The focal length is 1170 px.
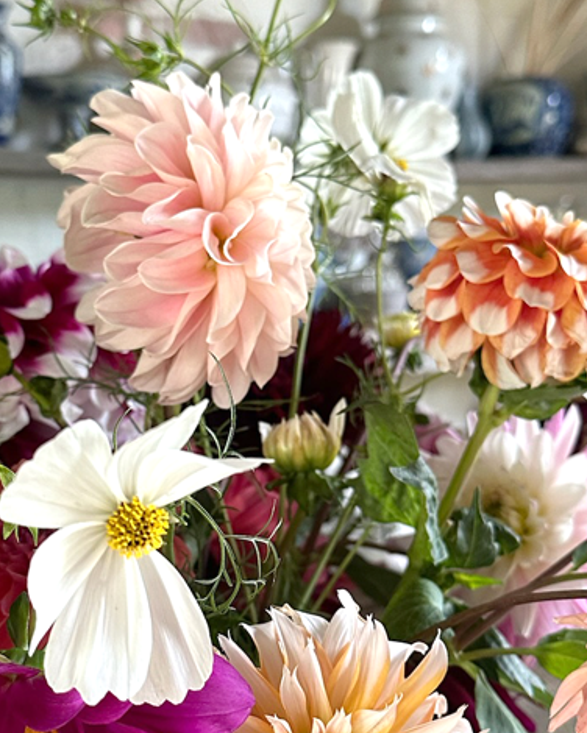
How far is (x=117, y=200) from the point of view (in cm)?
38

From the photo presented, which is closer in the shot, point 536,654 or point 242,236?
point 242,236

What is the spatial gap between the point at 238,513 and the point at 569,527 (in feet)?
0.49

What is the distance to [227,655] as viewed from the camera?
367 mm

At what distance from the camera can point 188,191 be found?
368mm

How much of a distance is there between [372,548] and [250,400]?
3.7 inches

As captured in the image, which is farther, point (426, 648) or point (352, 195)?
point (352, 195)

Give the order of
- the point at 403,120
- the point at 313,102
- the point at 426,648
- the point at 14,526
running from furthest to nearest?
the point at 313,102 → the point at 403,120 → the point at 426,648 → the point at 14,526

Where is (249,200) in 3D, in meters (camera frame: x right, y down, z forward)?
(-0.01, -0.05, 0.37)

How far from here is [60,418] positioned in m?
0.47

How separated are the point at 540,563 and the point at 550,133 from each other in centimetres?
115

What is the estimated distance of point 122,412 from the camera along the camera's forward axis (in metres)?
0.45

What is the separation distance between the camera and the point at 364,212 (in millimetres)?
576

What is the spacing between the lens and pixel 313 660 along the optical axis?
1.16ft

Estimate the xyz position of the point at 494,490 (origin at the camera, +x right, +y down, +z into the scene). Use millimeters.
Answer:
(88, 55, 514)

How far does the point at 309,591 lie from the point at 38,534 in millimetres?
120

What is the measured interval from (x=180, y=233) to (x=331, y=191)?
187mm

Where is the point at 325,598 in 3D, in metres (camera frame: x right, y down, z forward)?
(0.01, 0.09, 0.46)

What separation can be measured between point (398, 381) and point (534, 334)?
4.0 inches

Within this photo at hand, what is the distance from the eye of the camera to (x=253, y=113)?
0.39m

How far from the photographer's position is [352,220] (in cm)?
56

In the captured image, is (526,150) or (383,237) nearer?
(383,237)

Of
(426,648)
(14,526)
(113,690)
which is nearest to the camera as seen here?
(113,690)
